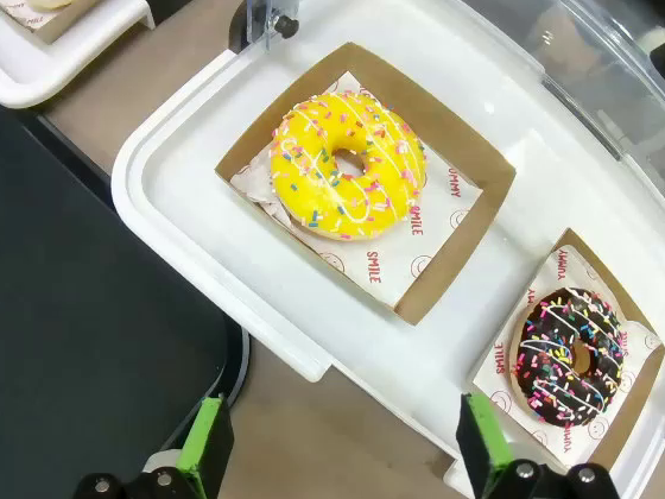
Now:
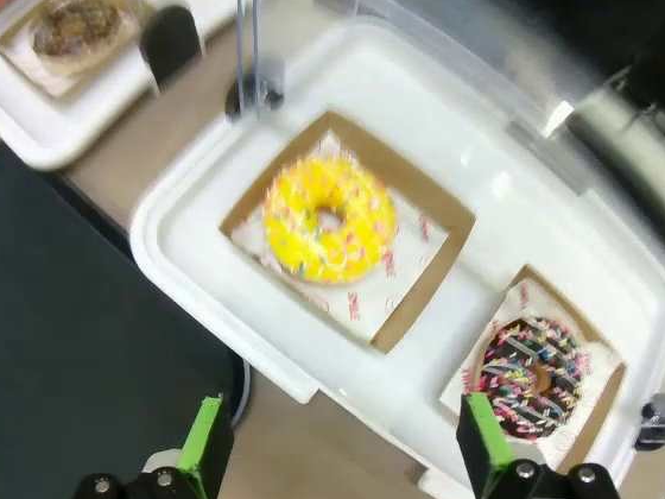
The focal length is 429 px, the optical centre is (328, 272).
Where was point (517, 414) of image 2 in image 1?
[556, 398]
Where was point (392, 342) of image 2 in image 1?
[421, 310]
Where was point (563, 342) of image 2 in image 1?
[606, 319]
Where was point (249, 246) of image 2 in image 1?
[253, 193]
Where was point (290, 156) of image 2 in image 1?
[302, 93]
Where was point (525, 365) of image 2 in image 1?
[568, 343]
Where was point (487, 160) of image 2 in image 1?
[521, 114]
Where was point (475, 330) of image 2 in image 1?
[510, 301]
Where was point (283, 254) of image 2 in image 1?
[293, 202]
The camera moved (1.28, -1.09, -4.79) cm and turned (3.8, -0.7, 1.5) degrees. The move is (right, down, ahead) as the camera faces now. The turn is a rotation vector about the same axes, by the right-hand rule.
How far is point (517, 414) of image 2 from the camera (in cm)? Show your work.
Match in image 1: (556, 398)
Lens distortion: too large to triangulate
Estimated depth ≈ 27.2 cm
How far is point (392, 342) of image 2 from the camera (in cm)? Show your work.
Match in image 1: (421, 310)
Lens distortion: small
Corrected for the turn = (421, 310) rotated by (-3.8, 0.7, -1.5) degrees = (429, 336)
Shift in x = 429 - 392 = 37 px
Pixels from centre = 429 - 328 = 101 px
Depth = (focal length · move right - pixels from centre · move ahead) / shift = (429 · 1.28 - 101 · (-4.79)) / 37 = (549.12 - (-483.79)) / 37 = 1032.91 / 37 = 27.9 cm
